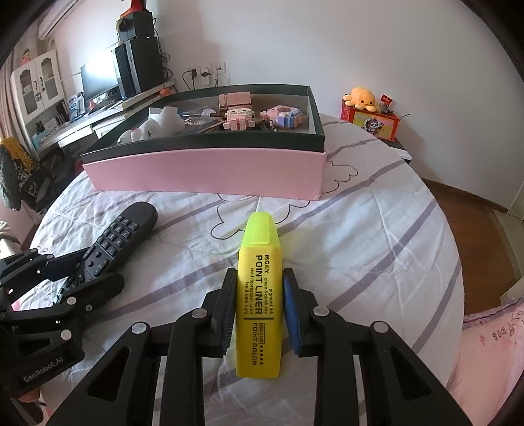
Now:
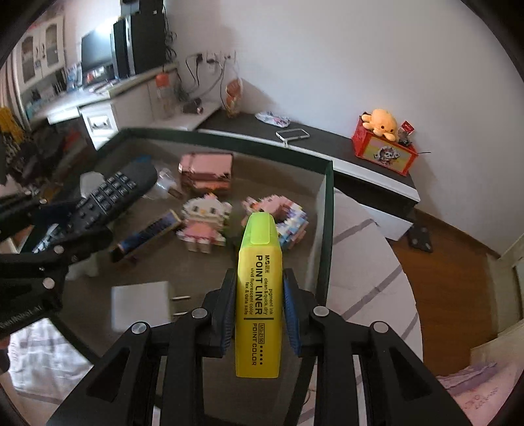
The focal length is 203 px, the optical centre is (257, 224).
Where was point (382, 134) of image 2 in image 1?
[363, 108]
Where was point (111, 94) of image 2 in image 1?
[124, 107]
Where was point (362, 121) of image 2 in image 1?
[344, 101]
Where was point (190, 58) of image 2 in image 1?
[185, 74]
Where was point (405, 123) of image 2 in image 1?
[383, 96]
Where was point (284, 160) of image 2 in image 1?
[280, 92]
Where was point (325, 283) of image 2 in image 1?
[314, 105]
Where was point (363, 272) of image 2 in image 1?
[349, 136]
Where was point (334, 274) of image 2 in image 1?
[328, 135]
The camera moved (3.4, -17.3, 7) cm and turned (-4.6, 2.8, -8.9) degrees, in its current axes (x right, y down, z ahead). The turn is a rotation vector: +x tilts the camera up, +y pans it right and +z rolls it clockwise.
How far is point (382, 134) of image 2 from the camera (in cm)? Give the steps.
Same point in image 1: (363, 108)
Lens distortion: too large to triangulate
Estimated depth ~ 74.3 cm
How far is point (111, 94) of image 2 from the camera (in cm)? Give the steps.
Same point in image 1: (124, 107)
Lens distortion: too large to triangulate
Estimated depth ~ 55.1 cm
